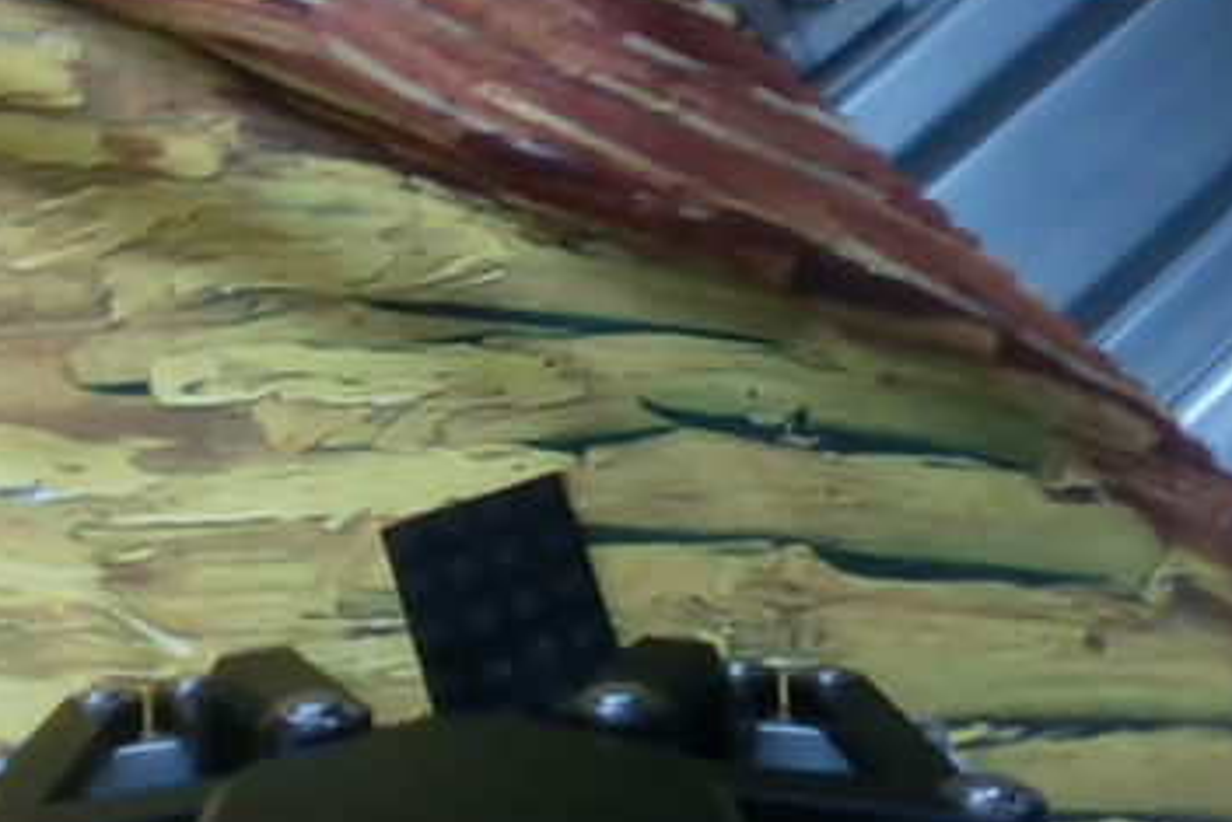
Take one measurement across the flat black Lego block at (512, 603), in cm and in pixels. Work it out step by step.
Actual size: about 3.0 cm
Edge pixels: (412, 634), (596, 578)
Size in pixels = sqrt((596 - 412)^2 + (634 - 578)^2) = 192 px
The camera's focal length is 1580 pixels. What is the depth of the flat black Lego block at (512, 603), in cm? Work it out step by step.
Distance = focal length * actual size / size in pixels = 1580 * 3.0 / 192 = 24.7 cm
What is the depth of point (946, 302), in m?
0.268
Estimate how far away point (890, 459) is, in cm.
25.8
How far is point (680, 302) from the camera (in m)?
0.260
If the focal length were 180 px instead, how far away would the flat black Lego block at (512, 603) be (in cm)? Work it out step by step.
Distance = focal length * actual size / size in pixels = 180 * 3.0 / 192 = 2.8 cm
